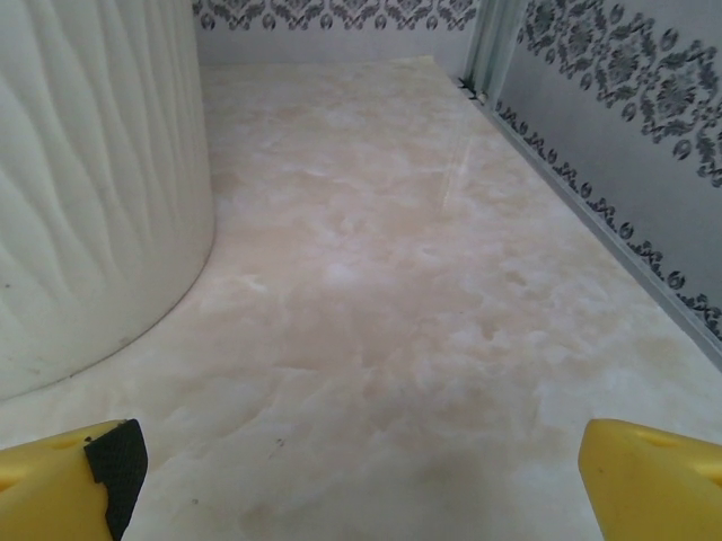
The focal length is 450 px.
Query: distance from camera to point (398, 237)?
Result: around 295 mm
Query: distance from camera to point (142, 180)?
Result: around 179 mm
Query: distance from camera to point (223, 94)?
Result: around 421 mm
Query: distance from camera to point (614, 204)?
Result: around 388 mm
